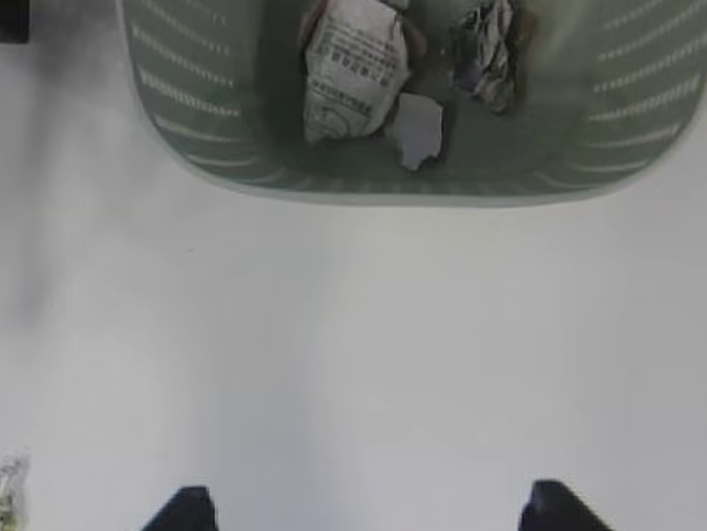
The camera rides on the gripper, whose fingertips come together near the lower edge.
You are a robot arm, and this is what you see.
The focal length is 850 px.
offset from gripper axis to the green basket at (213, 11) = left by 45 mm and up by 51 mm
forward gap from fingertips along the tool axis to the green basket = 205 mm
